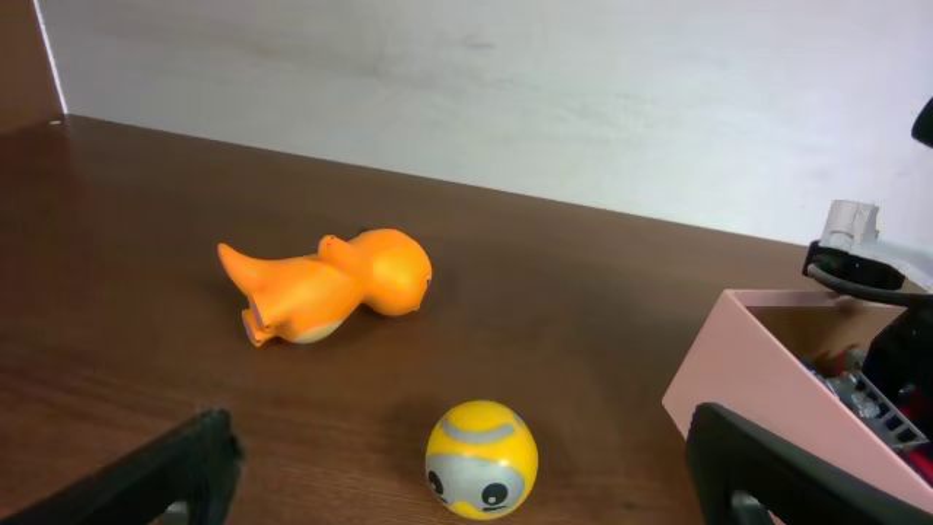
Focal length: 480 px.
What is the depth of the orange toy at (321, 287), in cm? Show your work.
Actual span ≈ 13.0 cm
Edge pixels: (244, 295), (430, 277)
Span in pixels = √((430 - 244)² + (295 - 277)²) = 187 px
Distance = focal length × actual span / span in pixels = 480 × 13.0 / 187 = 33.4 cm
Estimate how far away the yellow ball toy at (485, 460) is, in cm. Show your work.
Actual span ≈ 5.7 cm
Edge pixels: (426, 460), (537, 460)
Span in pixels = 537 - 426 = 111 px
Distance = focal length × actual span / span in pixels = 480 × 5.7 / 111 = 24.6 cm
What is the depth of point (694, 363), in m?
0.31
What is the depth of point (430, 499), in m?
0.25
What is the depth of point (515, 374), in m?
0.34
